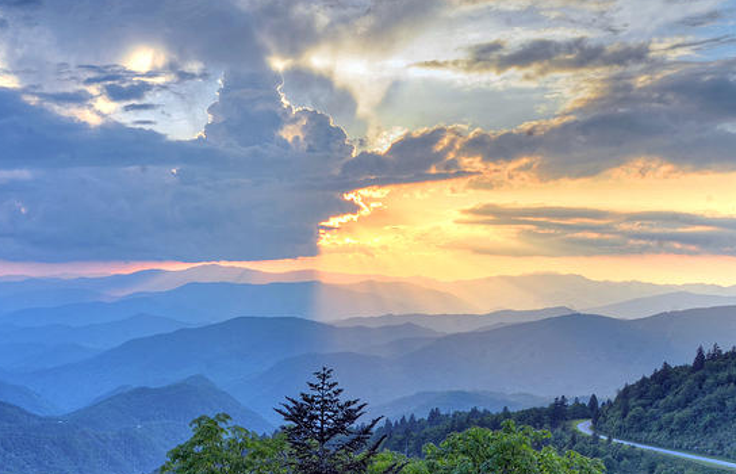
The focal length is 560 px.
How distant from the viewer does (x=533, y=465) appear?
2214 cm

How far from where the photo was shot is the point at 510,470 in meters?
22.3

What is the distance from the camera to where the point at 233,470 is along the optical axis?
65.9 feet

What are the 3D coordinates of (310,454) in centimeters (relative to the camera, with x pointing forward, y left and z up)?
(1886, 203, -759)

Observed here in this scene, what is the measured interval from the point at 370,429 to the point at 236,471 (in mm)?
5299

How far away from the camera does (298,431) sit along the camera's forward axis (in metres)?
19.3

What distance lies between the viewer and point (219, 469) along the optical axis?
2006cm

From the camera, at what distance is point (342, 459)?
1945 cm

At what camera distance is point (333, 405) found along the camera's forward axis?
772 inches

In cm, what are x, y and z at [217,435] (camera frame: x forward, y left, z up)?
(2025, 567, -745)

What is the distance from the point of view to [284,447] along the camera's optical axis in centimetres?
2161

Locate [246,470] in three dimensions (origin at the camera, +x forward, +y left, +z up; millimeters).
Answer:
(20338, 4598, -8843)

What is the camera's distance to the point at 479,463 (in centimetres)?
2236
